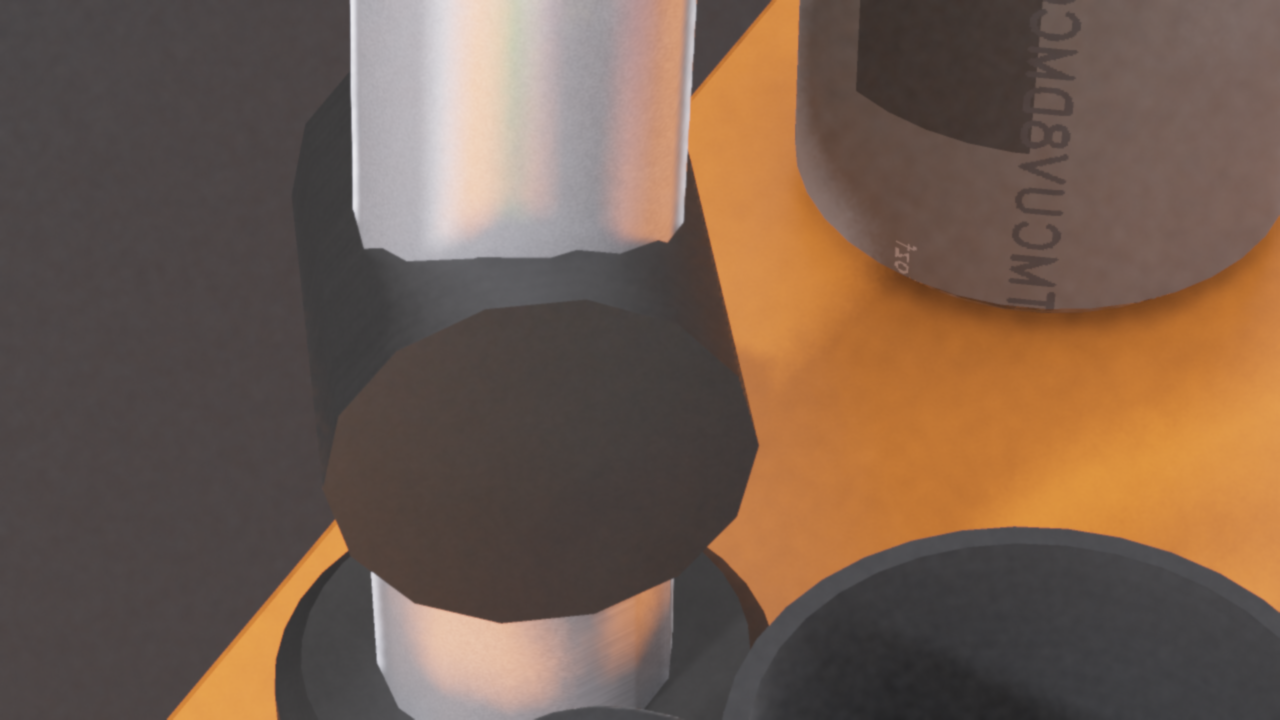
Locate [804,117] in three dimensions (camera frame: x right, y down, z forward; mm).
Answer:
(28, -42, 640)

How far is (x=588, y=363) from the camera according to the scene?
45.0 cm

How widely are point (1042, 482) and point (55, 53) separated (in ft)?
0.973

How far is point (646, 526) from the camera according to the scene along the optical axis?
0.469 metres

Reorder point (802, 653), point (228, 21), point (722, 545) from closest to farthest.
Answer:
1. point (802, 653)
2. point (722, 545)
3. point (228, 21)

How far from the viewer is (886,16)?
59.9 cm

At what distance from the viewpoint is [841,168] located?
629 millimetres

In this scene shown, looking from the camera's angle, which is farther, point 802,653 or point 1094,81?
point 1094,81

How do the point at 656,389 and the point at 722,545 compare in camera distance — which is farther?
the point at 722,545

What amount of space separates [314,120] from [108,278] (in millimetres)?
377

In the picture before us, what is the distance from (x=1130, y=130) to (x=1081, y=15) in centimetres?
2.5

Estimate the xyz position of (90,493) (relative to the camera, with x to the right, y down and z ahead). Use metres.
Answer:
(-0.131, 0.032, 0.884)

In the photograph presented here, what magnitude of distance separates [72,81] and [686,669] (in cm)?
34.3

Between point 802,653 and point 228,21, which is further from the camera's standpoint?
point 228,21

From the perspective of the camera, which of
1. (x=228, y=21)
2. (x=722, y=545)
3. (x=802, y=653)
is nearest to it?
(x=802, y=653)

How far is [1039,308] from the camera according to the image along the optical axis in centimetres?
62.3

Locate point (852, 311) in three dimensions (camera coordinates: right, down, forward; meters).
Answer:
(0.036, -0.008, 0.631)

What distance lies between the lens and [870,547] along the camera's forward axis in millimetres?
588

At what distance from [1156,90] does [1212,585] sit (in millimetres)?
168

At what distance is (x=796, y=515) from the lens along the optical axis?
1.947 ft

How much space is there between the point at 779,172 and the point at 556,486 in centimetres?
20.6

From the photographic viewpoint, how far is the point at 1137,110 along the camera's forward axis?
596 mm

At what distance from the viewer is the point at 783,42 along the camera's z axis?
69.0 cm
